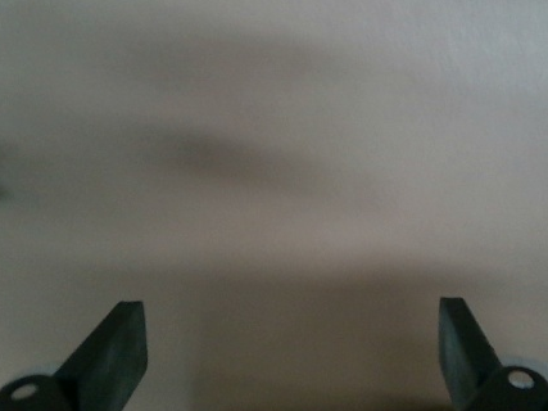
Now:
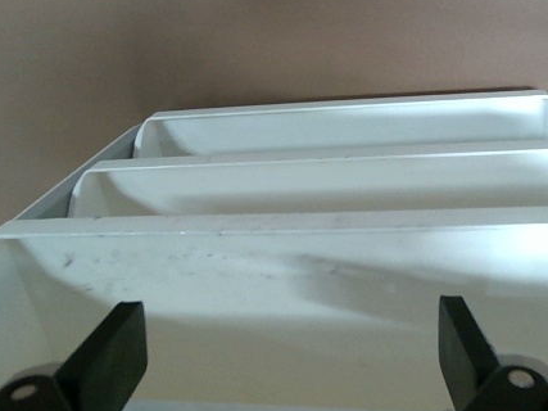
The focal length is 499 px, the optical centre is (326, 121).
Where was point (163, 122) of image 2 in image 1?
out of view
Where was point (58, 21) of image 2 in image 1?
hidden
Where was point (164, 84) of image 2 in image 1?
[219, 397]
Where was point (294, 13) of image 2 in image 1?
[343, 349]
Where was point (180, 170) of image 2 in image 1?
out of view
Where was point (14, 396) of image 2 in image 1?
on the gripper
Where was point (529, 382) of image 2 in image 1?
on the gripper
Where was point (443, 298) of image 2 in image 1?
on the gripper
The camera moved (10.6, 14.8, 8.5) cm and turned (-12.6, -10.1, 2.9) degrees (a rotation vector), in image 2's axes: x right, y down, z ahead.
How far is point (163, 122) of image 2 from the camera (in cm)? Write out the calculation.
In image 1: out of view, so can't triangulate
Estimated depth ≈ 32.7 cm
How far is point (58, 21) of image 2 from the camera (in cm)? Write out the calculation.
In image 1: hidden, so can't triangulate
Estimated depth ≈ 32.4 cm
